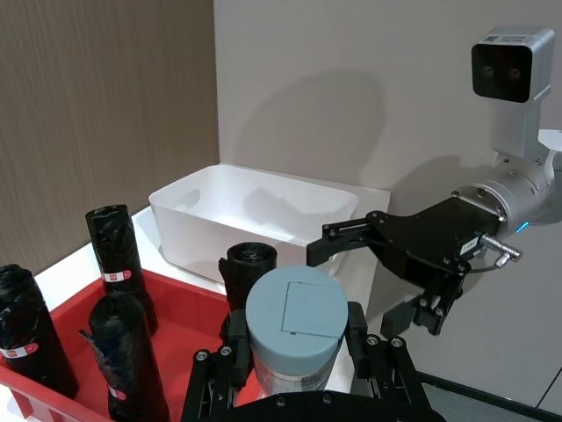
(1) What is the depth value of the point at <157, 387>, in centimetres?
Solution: roughly 29.4 centimetres
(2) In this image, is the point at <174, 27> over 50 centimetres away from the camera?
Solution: yep
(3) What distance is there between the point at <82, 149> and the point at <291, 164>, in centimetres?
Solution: roughly 51.4 centimetres
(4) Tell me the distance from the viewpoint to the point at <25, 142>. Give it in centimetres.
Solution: roughly 48.8 centimetres
